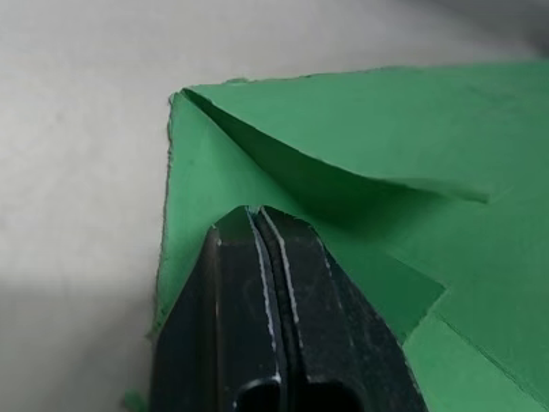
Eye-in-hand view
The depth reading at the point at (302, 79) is 124 mm.
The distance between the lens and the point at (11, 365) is 82 mm.
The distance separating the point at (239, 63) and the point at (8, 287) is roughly 71 mm.
